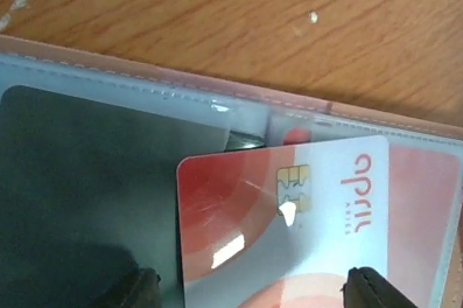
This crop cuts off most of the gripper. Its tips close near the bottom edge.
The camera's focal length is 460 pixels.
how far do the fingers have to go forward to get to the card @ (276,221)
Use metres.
It's 0.012 m.
